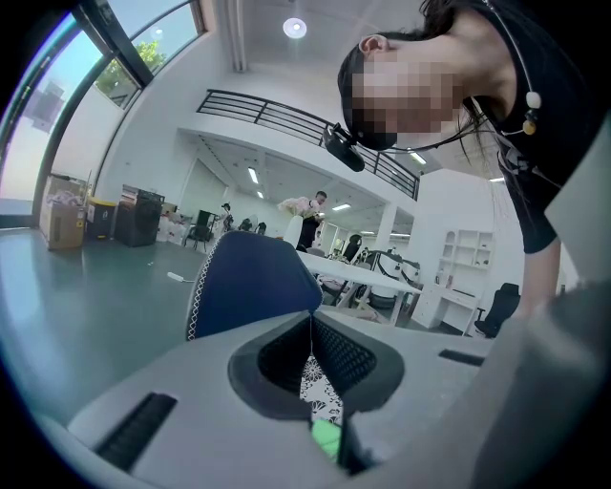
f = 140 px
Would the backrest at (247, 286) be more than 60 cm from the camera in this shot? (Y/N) N
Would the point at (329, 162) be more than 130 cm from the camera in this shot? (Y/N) Y
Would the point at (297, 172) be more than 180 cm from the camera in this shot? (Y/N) Y
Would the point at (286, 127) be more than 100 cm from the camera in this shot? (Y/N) Y
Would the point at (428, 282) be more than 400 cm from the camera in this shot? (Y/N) N
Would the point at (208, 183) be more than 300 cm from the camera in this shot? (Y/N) Y
